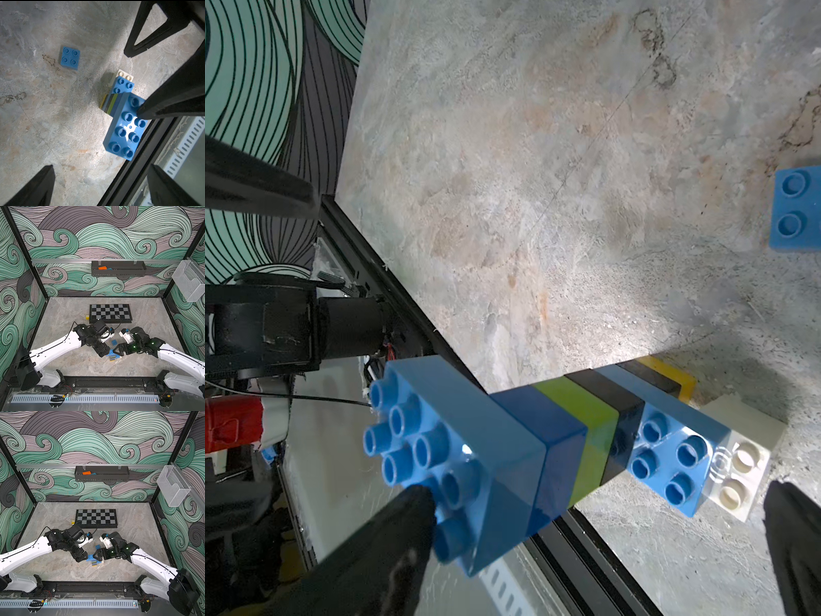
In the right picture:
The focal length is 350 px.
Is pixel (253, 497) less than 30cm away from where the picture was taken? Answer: yes
